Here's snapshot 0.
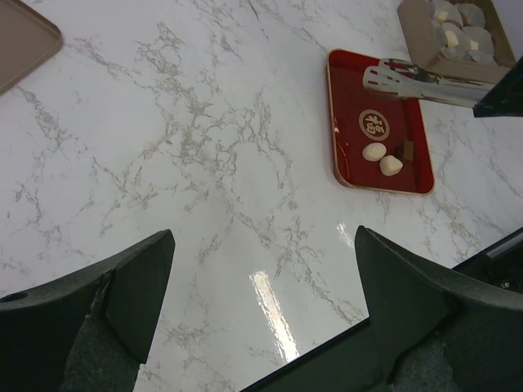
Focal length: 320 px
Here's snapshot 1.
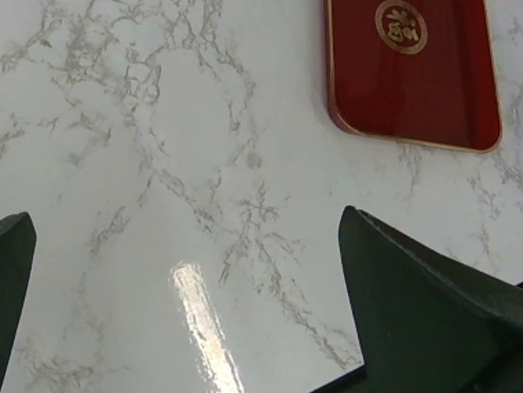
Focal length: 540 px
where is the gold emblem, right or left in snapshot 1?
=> Right
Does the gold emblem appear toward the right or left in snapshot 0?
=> Right
